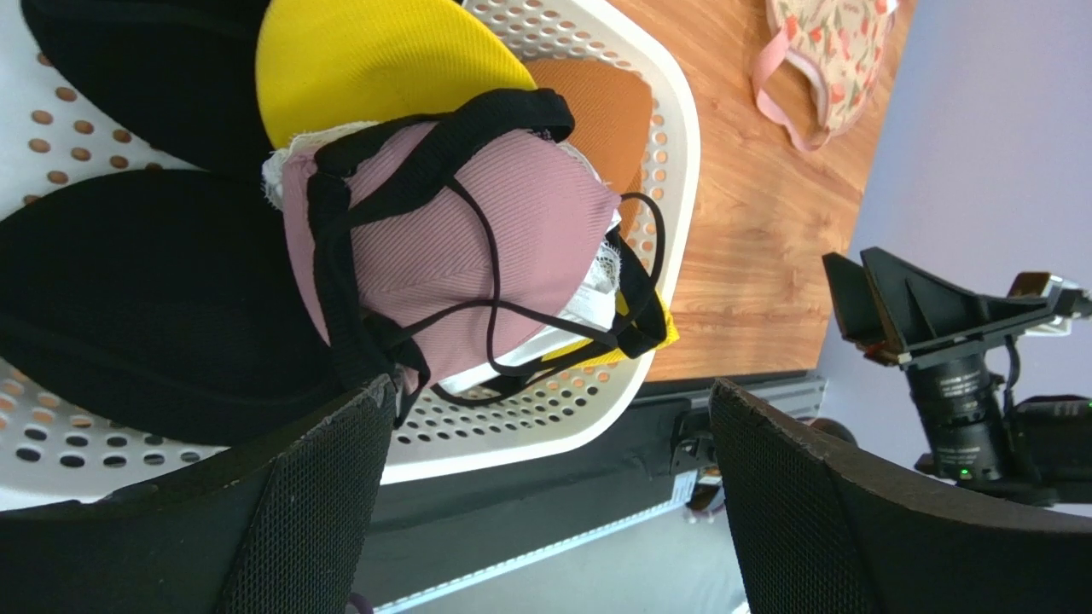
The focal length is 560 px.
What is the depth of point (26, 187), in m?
0.209
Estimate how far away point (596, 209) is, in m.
0.261
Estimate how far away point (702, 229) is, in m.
0.529
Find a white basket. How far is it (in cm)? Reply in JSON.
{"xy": [453, 440], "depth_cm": 29.4}
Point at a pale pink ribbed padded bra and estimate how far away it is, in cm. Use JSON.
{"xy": [422, 265], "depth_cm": 22.0}
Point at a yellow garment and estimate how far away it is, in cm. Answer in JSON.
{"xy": [365, 60], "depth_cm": 22.4}
